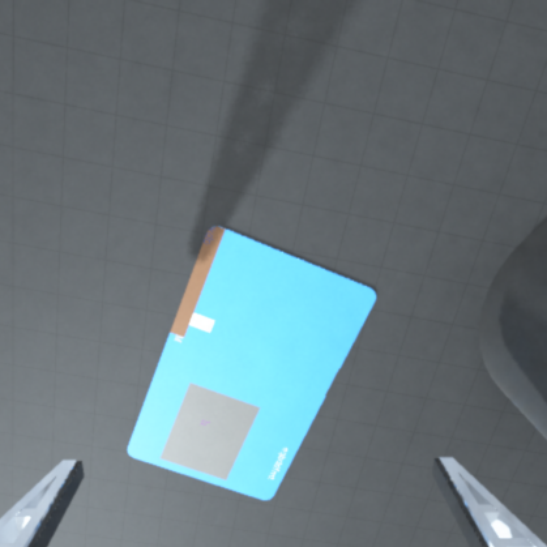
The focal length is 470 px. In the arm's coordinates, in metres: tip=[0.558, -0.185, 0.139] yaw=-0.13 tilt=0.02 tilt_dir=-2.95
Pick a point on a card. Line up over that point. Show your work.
Card: at (247, 364)
Spot straight below the gripper: (261, 387)
Gap right in the image ≈ -0.005 m
Gap up in the image ≈ 0.008 m
Image right, in the arm's axes = (cos(yaw), sin(yaw)) = (cos(-0.13), sin(-0.13)) = (0.992, -0.130)
Image up, in the arm's axes = (-sin(yaw), cos(yaw)) = (0.130, 0.992)
Move = gap right · image right + gap up · image up = -0.005 · (0.992, -0.130) + 0.008 · (0.130, 0.992) = (-0.004, 0.009) m
Goal = tip + move = (0.558, -0.185) + (-0.004, 0.009) = (0.554, -0.176) m
Distance to move = √((-0.004)² + 0.009²) = 0.010 m
Lined up already (within 0.02 m)? 0.010 < 0.02, so yes
